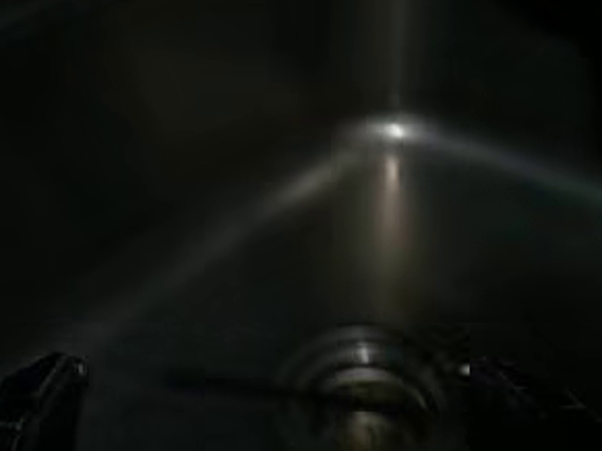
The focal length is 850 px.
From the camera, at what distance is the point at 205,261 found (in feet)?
1.769

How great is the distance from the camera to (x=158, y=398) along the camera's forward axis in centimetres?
46.2

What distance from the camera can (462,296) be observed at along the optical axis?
0.532m

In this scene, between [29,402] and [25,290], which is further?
[25,290]

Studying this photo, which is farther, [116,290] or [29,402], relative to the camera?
[116,290]

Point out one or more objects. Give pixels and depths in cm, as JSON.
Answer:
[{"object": "drain", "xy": [367, 410], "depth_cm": 46.5}]

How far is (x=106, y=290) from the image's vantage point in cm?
49.7

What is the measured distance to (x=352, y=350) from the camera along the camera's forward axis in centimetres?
49.8

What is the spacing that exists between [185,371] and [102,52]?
182 millimetres

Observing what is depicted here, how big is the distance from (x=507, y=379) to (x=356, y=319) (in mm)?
415

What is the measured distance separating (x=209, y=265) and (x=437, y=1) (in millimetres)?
231

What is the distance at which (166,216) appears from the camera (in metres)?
0.524

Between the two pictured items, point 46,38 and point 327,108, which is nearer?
point 46,38

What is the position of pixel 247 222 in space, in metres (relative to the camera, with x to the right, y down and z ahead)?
(-0.037, -0.002, 0.564)

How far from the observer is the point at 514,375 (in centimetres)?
10.3

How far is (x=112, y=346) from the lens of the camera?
48.6 centimetres

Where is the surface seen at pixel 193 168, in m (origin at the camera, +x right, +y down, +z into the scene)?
(-0.068, -0.035, 0.528)

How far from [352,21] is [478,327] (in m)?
0.220
